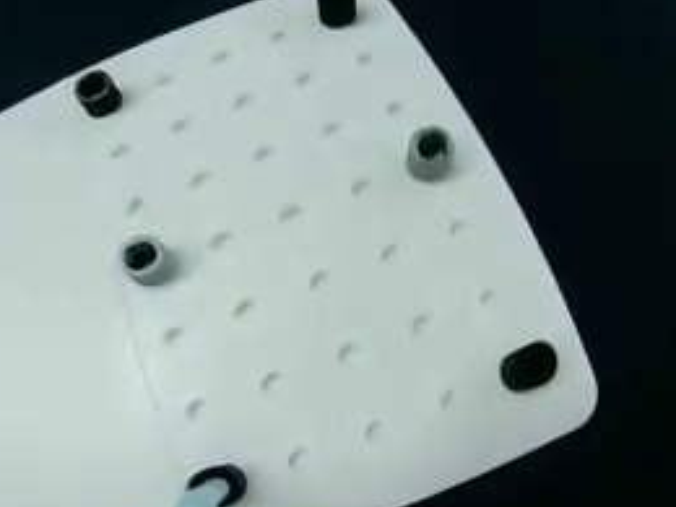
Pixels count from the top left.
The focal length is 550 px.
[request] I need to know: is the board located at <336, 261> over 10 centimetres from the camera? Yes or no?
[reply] Yes
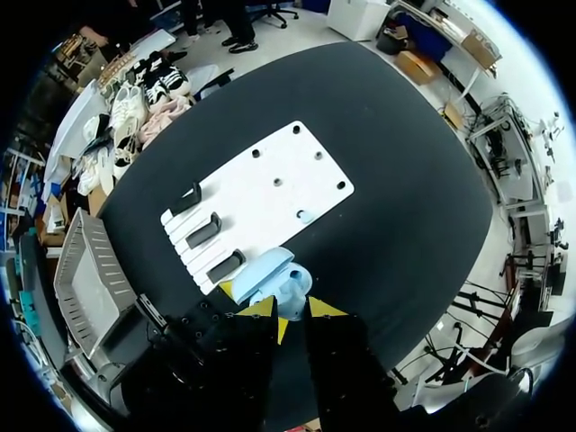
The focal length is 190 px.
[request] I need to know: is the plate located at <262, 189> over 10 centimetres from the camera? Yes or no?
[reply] Yes
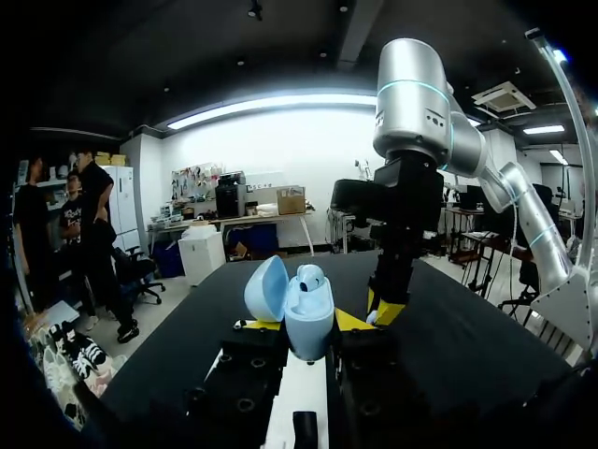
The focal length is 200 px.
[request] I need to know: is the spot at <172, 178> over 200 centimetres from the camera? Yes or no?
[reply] Yes
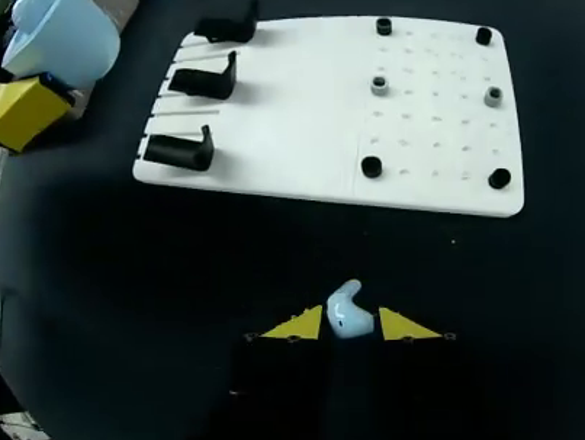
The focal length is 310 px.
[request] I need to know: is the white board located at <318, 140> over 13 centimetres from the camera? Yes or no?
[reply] Yes
